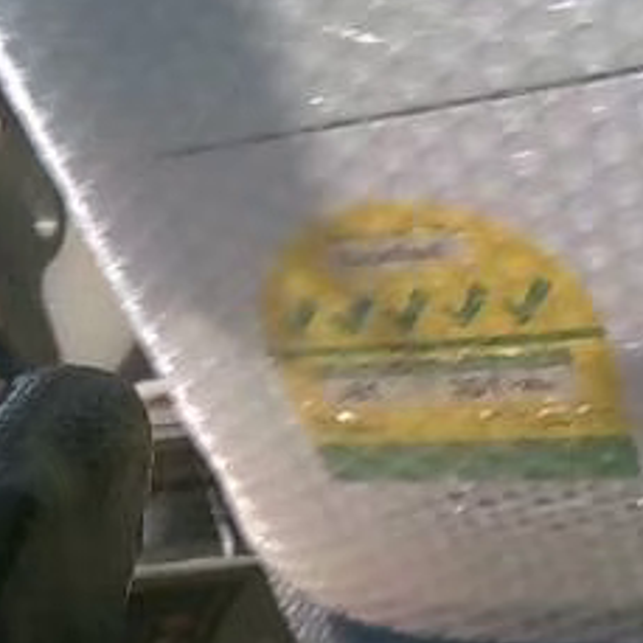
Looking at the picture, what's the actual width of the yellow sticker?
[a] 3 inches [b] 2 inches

a

